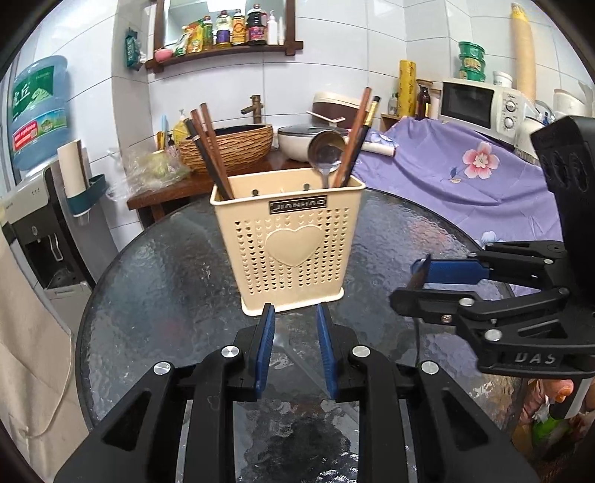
So which is further, the spot at 481,249 or the spot at 216,388?
Options: the spot at 216,388 | the spot at 481,249
the spot at 481,249
So which is further, the spot at 219,67 or the spot at 186,209?
Options: the spot at 219,67 | the spot at 186,209
the spot at 219,67
So which is further, the spot at 292,280 or the spot at 354,99?
Options: the spot at 354,99 | the spot at 292,280
the spot at 354,99
How far is it from the spot at 219,67 over to the spot at 236,382?
Options: 260.4 cm | 124.0 cm
124.0 cm
